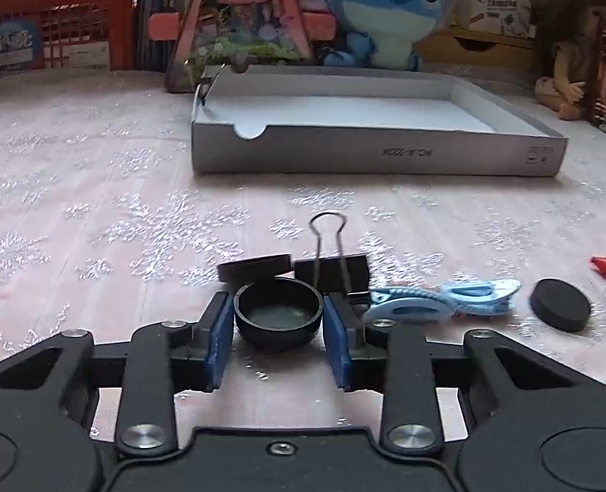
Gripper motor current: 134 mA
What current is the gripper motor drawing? 134 mA
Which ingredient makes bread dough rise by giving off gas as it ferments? Yeast
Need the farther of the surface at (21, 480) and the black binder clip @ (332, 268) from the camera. the black binder clip @ (332, 268)
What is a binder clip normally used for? Holding sheets of paper together
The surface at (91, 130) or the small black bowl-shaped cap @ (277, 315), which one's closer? the small black bowl-shaped cap @ (277, 315)
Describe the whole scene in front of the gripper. The gripper's two fingers are at a small, dark, hollow round object on a pale pink cloth with shiny snowflake patterns. Several small items lie nearby, and a shallow open box sits further back. Toys and other household things are in the background.
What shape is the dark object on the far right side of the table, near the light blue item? It is round and flat, like a thick disc.
